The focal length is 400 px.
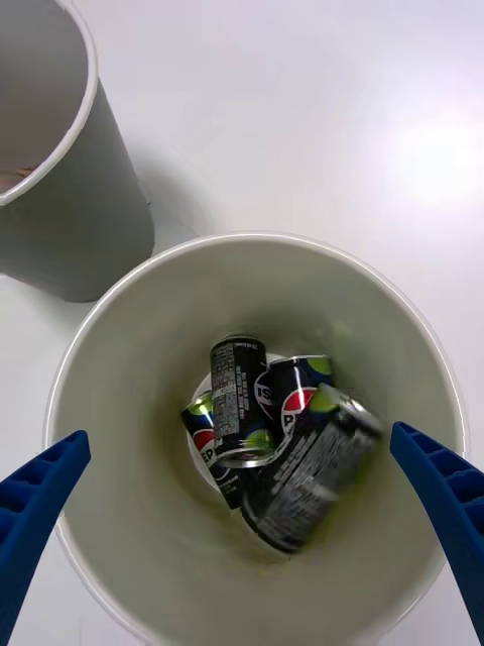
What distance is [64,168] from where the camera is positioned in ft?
0.845

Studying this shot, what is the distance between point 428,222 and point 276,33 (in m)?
0.340

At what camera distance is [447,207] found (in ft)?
1.495

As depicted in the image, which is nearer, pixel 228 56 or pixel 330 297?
pixel 330 297

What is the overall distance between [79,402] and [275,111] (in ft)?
1.479

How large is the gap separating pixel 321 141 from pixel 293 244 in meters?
0.341

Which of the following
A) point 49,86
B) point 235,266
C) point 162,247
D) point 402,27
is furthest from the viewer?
point 402,27

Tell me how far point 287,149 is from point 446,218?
0.206 meters

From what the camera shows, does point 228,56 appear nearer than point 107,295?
No

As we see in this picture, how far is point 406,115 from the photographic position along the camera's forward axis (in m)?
0.493

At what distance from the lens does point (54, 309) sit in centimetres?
46.3

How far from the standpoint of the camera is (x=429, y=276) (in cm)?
43.6

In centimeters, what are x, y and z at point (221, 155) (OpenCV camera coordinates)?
(-2.1, -21.4, 49.7)

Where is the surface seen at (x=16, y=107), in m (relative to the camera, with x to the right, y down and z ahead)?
(-0.210, -0.207, 0.371)

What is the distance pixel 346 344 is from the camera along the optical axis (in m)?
0.286

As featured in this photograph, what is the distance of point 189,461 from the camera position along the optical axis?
14.93 inches

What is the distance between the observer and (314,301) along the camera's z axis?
267 millimetres

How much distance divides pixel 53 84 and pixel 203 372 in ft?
0.967

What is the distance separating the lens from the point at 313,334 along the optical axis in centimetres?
31.8

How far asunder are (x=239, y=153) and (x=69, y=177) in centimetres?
28.2

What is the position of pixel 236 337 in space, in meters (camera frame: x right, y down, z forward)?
(-0.001, 0.010, 0.356)

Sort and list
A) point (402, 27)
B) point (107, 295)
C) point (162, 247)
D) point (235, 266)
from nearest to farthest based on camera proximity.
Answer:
point (107, 295), point (235, 266), point (162, 247), point (402, 27)
